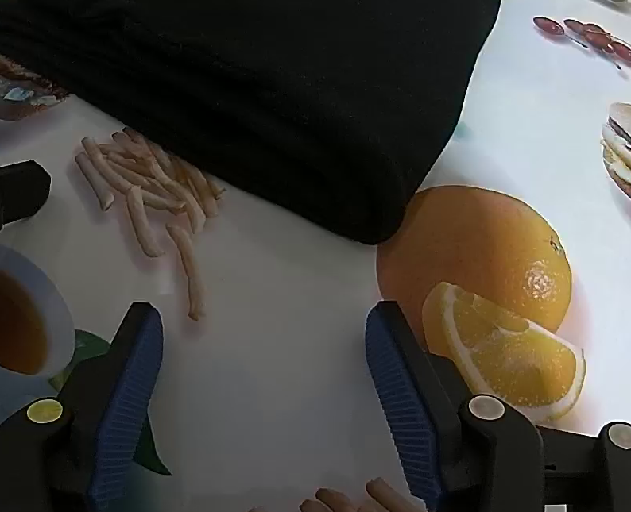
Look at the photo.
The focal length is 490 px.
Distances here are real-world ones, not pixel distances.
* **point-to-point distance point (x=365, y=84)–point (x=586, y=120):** 0.118 m
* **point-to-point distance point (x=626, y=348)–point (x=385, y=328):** 0.089 m
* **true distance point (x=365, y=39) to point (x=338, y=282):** 0.082 m
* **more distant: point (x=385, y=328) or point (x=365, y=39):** point (x=365, y=39)
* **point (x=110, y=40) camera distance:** 0.155 m
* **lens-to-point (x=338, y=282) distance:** 0.138 m
